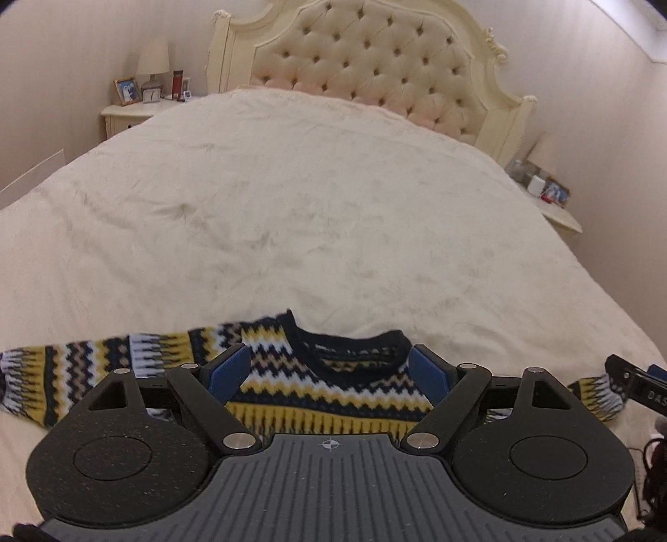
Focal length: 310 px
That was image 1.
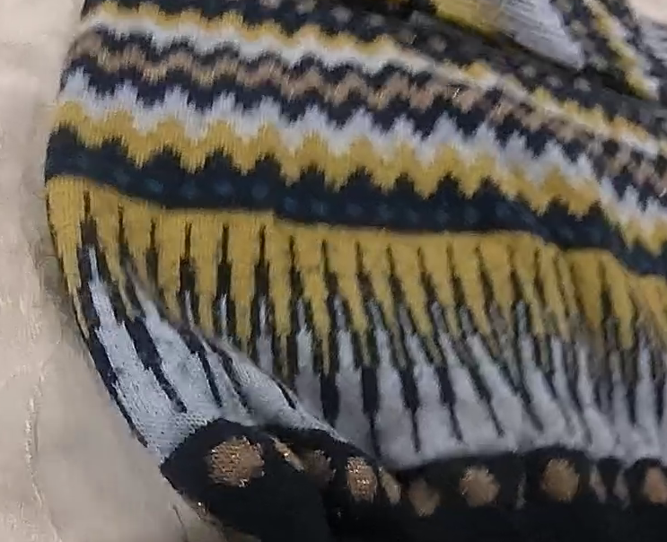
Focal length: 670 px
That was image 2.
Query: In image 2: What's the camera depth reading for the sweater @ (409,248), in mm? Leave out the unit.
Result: 227
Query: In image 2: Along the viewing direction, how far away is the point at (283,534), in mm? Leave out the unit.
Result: 114
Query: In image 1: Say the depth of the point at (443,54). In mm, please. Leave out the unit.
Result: 1114
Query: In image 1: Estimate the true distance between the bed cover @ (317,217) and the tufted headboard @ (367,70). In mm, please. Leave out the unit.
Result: 1057
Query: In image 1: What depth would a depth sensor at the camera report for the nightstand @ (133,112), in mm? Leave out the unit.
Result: 1241
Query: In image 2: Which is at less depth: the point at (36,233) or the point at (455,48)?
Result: point at (36,233)
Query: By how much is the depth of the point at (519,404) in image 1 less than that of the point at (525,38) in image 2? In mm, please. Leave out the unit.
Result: 270
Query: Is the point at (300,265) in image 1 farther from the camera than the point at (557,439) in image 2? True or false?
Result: True.
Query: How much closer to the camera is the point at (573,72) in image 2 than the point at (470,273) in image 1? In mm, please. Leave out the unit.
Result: 283
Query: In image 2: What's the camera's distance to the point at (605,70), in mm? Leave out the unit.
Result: 353
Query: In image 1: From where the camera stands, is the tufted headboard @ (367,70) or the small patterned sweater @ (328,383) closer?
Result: small patterned sweater
